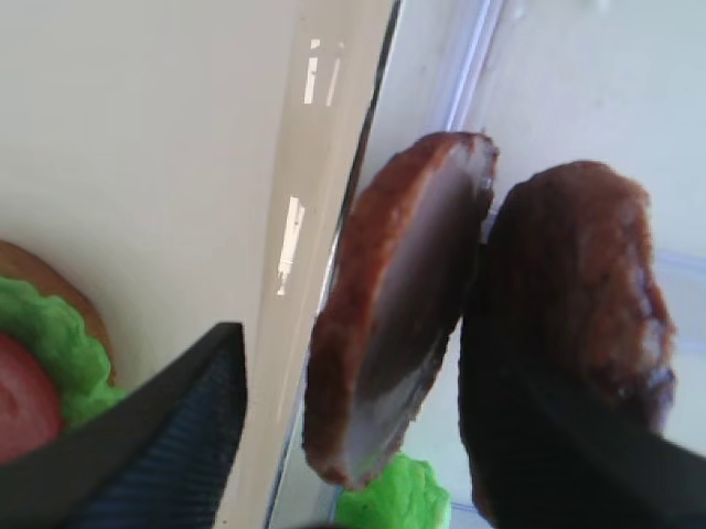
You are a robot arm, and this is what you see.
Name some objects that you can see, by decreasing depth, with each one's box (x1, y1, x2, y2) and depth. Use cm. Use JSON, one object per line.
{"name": "green toy lettuce", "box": [335, 454, 451, 529], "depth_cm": 20.0}
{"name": "green toy lettuce", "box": [0, 277, 125, 428], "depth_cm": 18.0}

